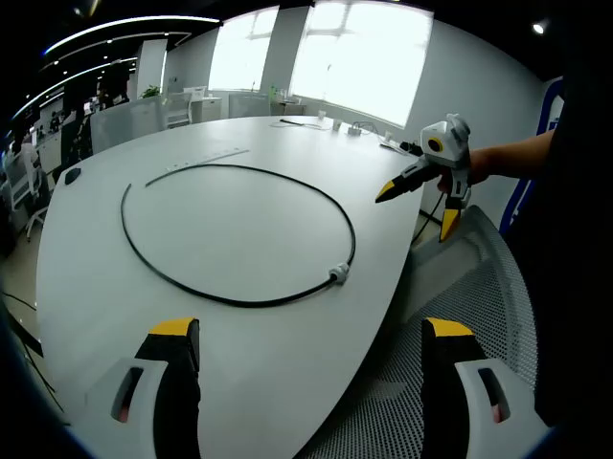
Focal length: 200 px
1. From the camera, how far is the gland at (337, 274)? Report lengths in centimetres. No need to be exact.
28 centimeters from the camera.
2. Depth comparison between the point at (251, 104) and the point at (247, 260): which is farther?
It would be the point at (251, 104).
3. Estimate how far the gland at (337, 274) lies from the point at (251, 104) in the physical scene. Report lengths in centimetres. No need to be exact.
Around 224 centimeters.
